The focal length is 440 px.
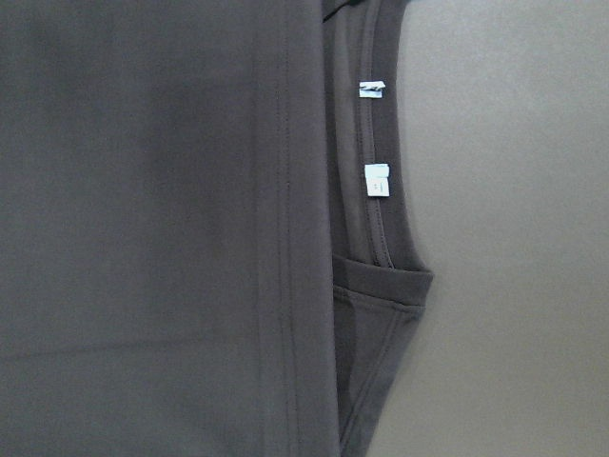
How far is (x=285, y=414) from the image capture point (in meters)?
0.24

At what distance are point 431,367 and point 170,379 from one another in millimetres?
148

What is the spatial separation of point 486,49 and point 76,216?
0.27 metres

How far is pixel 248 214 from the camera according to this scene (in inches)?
10.22

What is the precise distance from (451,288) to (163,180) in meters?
0.18

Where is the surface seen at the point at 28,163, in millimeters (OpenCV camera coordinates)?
(-185, -43, 293)

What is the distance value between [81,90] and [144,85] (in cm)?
4.6

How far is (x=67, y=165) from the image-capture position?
0.29 meters

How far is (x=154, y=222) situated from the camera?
0.27 metres

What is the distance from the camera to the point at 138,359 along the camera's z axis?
0.26m

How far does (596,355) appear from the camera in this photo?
0.22m

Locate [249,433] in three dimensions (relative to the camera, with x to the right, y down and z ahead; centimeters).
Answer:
(-3.1, 11.5, 24.5)

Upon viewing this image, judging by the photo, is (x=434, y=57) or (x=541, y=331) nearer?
(x=541, y=331)

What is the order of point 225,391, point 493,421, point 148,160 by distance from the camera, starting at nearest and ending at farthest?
point 493,421 < point 225,391 < point 148,160

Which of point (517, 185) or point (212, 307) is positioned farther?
point (212, 307)

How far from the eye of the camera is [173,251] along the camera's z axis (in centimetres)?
26.7

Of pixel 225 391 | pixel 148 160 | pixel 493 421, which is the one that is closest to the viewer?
pixel 493 421

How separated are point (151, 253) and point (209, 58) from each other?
0.13m

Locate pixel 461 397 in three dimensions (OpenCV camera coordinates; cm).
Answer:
(8.1, 8.9, 23.0)

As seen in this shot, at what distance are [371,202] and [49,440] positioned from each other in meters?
0.24

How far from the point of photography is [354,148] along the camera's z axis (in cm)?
25.2

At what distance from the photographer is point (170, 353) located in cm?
25.9
